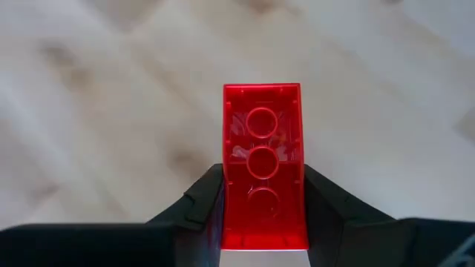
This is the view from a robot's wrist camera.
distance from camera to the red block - 9.3 cm
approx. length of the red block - 6.2 cm
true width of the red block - 3.0 cm
